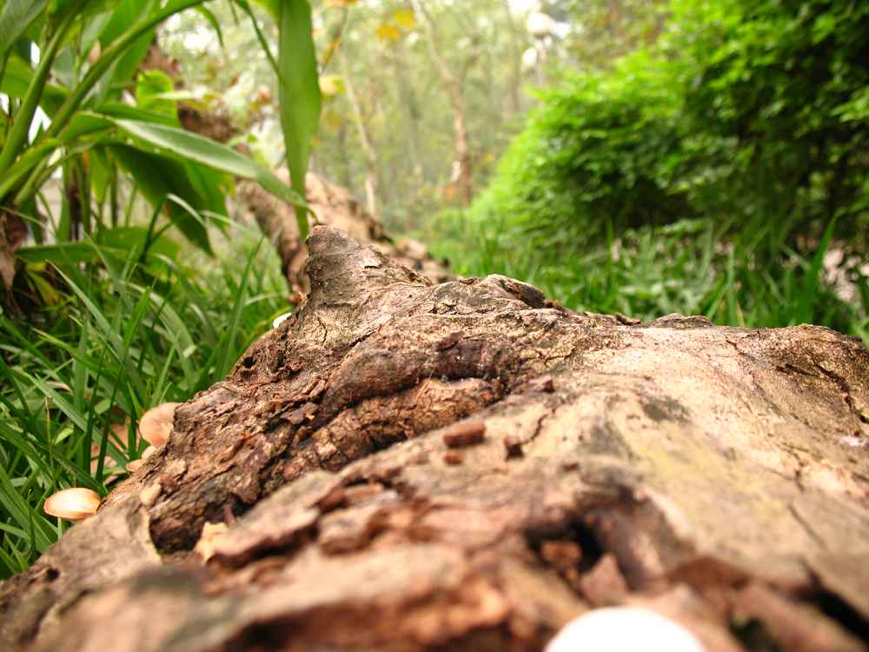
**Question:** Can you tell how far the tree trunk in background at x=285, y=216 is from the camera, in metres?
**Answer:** ~1.239 m.

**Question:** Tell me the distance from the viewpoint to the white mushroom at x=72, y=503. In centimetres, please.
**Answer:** ~50.1 cm.

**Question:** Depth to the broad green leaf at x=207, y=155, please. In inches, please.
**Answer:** ~29.5 in.

